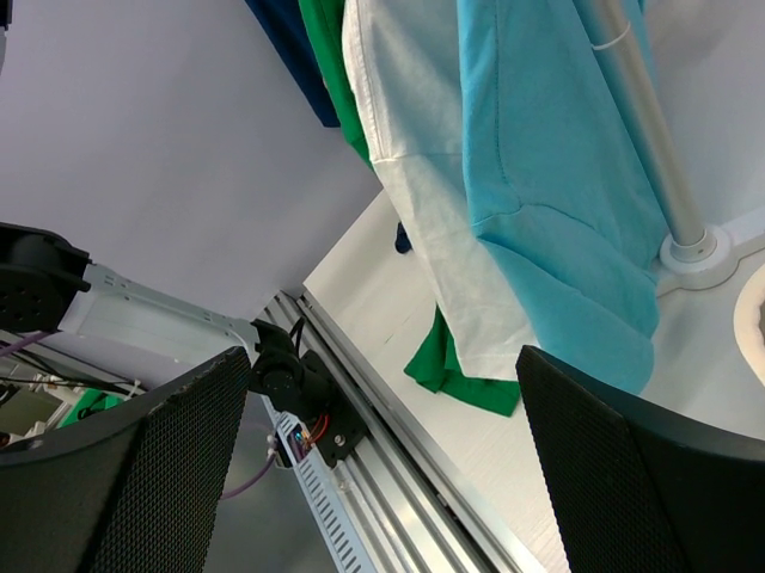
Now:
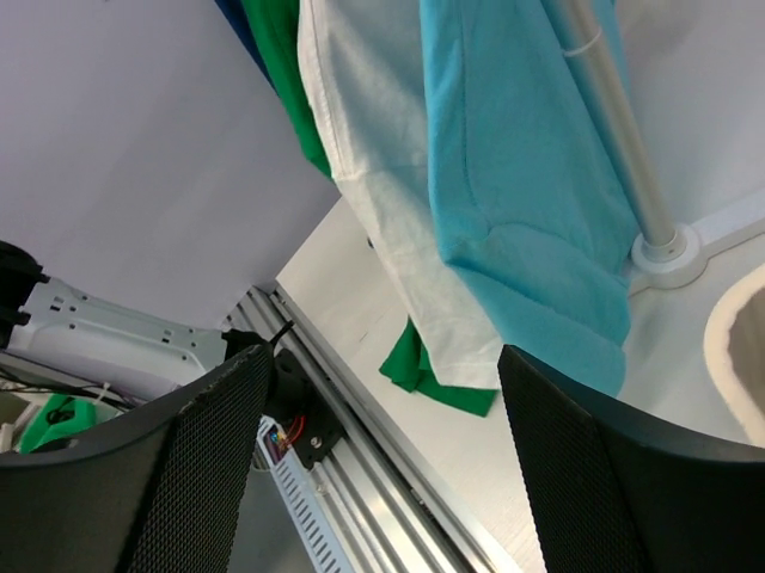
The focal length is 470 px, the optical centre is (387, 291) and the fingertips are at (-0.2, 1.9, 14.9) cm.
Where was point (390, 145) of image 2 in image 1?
[426, 131]
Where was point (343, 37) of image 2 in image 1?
[385, 27]
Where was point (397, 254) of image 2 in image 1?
[429, 239]
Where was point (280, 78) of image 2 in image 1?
[327, 63]
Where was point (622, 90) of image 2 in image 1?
[650, 84]
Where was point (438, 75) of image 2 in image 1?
[472, 60]
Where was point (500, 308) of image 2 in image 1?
[528, 287]
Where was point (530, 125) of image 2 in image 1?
[561, 115]
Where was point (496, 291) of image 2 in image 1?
[525, 269]
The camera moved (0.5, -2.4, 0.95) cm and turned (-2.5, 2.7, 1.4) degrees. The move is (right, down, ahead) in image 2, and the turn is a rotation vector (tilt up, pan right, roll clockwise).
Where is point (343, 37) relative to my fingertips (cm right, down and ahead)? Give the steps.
Match in image 1: (385, 27)
Lens distortion: small
With the camera's turn undone = (385, 27) rotated by (2.5, -2.7, -1.4) degrees = (356, -1)
Parallax in y = -1 − 37 = -38 px
Pixels from centre = -1 − 291 = -292 px
Depth = (focal length × move down − pixels from centre × move ahead) ÷ parallax = (470 × (-2.4) − (-292) × 0.95) ÷ (-38) = (-1128 − (-277.4)) ÷ (-38) = -850.6 ÷ (-38) = 22.4 cm
Right of the camera ≈ -2.1 cm
Down from the camera ≈ -12.3 cm
Offset = (right, down, depth) − fingertips = (-2.1, -12.3, 22.4) − (-0.2, 1.9, 14.9) = (-1.9, -14.2, 7.5) cm
If I closed now, would that point be between the fingertips? no
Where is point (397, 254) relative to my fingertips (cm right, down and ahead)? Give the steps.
Match in image 1: (429, 239)
Lens distortion: small
With the camera's turn undone = (429, 239) rotated by (2.5, -2.7, -1.4) degrees = (405, 218)
Parallax in y = 218 − 254 = -36 px
Pixels from centre = 218 − 291 = -73 px
Depth = (focal length × move down − pixels from centre × move ahead) ÷ parallax = (470 × (-2.4) − (-73) × 0.95) ÷ (-36) = (-1128 − (-69.35)) ÷ (-36) = -1058.65 ÷ (-36) = 29.4 cm
Right of the camera = (x − centre x) × depth ÷ focal length = (397 − 387) × 29.4 ÷ 470 = 0.6 cm
Down from the camera = (y − centre y) × depth ÷ focal length = (254 − 291) × 29.4 ÷ 470 = -2.3 cm
Offset = (right, down, depth) − fingertips = (0.6, -2.3, 29.4) − (-0.2, 1.9, 14.9) = (0.8, -4.2, 14.5) cm
If I closed now, would that point be between the fingertips? no
